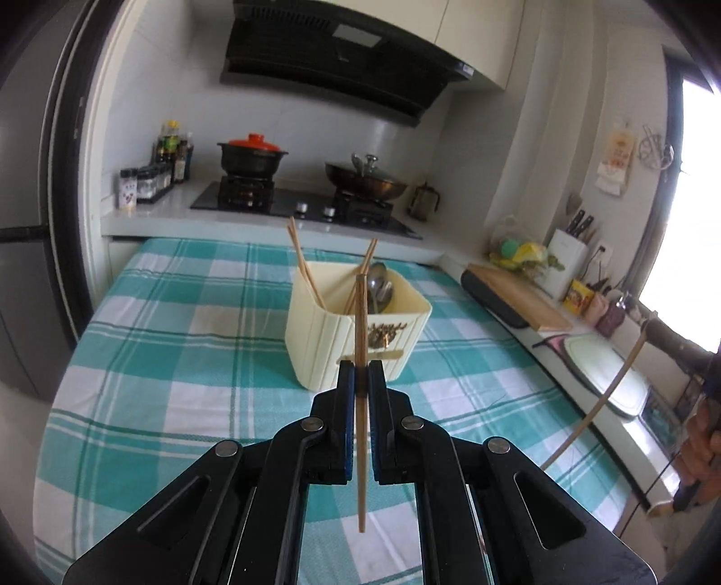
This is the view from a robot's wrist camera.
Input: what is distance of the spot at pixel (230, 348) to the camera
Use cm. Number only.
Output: 36.3
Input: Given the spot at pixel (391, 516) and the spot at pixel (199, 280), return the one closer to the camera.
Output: spot at pixel (391, 516)
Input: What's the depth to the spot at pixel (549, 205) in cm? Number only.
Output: 87.0
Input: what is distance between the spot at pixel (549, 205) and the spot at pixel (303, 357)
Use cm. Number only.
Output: 108.2
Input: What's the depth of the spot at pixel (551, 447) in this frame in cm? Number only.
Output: 33.0
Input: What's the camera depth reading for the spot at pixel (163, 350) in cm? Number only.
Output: 31.1
